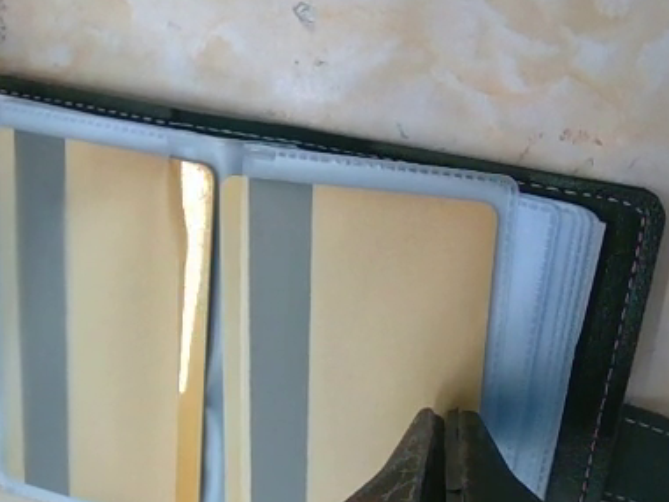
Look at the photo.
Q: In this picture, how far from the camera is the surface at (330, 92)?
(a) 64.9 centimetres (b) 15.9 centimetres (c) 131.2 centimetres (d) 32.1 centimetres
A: b
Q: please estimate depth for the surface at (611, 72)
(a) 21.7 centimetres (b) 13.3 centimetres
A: b
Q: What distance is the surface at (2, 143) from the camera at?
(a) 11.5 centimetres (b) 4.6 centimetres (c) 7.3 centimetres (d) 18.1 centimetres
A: d
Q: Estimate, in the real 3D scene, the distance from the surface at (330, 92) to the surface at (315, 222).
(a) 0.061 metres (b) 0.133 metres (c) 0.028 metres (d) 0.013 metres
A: c
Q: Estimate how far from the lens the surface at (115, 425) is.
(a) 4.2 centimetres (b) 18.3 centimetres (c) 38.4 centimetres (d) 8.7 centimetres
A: b
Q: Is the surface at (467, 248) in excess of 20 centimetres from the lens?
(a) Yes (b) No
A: b
